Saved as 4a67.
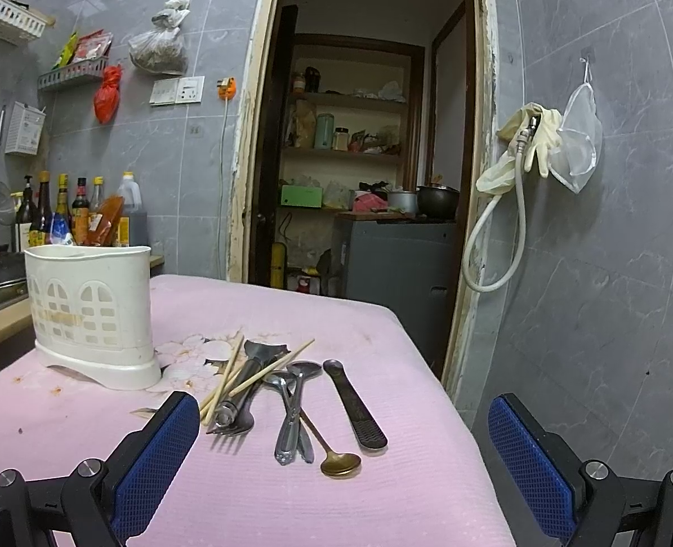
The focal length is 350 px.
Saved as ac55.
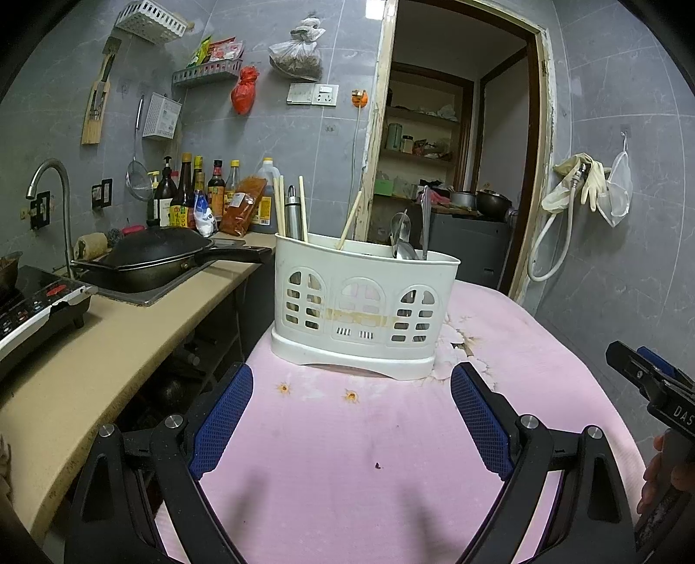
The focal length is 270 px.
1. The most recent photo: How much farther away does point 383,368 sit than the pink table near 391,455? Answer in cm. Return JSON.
{"result_cm": 8.7}
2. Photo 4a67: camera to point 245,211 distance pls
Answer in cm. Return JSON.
{"result_cm": 98.2}
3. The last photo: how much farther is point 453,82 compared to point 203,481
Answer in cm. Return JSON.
{"result_cm": 147.7}
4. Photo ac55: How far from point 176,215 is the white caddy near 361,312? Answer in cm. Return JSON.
{"result_cm": 74.1}
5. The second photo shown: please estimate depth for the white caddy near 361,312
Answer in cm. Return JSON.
{"result_cm": 24.6}
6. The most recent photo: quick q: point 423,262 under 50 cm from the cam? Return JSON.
{"result": true}
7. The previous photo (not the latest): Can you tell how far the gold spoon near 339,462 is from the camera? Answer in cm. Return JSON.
{"result_cm": 22.0}
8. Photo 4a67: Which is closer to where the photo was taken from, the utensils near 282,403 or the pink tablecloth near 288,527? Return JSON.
{"result": "pink tablecloth"}
